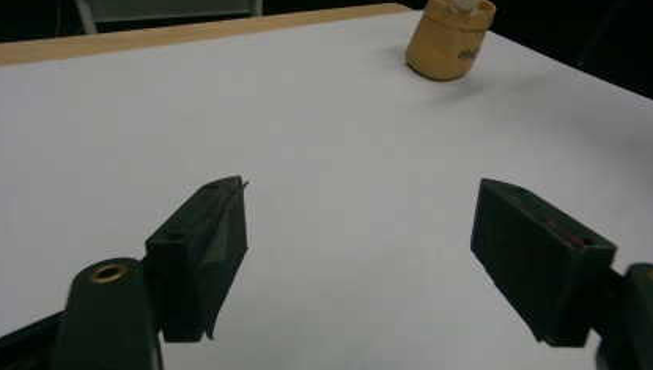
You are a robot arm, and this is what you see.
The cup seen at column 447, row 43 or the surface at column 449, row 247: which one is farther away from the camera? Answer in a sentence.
Looking at the cup seen at column 447, row 43 and the surface at column 449, row 247, the one further back is the cup seen at column 447, row 43.
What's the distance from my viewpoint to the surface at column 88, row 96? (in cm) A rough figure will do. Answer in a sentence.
The surface at column 88, row 96 sits 28 centimetres from the camera.
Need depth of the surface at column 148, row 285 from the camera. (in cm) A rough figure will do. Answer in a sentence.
Measured from the camera, the surface at column 148, row 285 is 6 centimetres away.
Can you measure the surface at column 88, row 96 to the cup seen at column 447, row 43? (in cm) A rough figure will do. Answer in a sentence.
Going straight from the surface at column 88, row 96 to the cup seen at column 447, row 43 covers 35 centimetres.
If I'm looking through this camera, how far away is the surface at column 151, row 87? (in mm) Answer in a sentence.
The range from the camera to the surface at column 151, row 87 is 305 millimetres.
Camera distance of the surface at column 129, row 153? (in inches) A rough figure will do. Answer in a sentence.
Along the camera's viewing axis, the surface at column 129, row 153 is 10 inches out.
